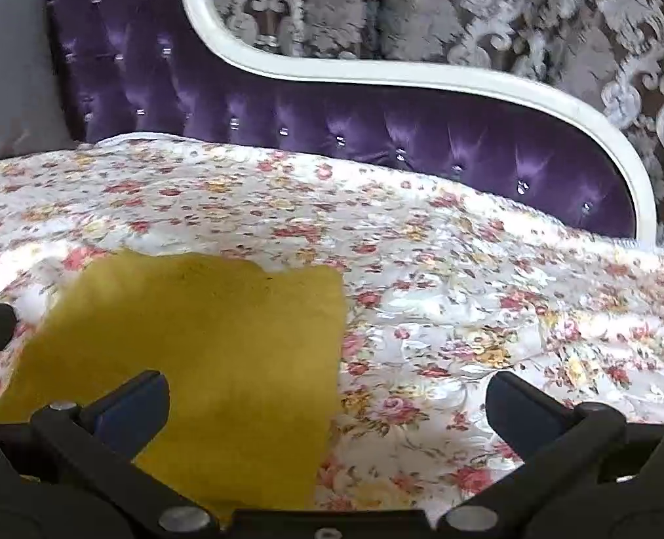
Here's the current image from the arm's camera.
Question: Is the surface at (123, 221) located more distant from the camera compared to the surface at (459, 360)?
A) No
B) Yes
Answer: B) Yes

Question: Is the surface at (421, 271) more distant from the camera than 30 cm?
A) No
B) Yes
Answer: B) Yes

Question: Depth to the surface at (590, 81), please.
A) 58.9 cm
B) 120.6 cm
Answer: A) 58.9 cm

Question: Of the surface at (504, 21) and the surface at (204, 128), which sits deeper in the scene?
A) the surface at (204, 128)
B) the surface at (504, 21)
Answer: A) the surface at (204, 128)

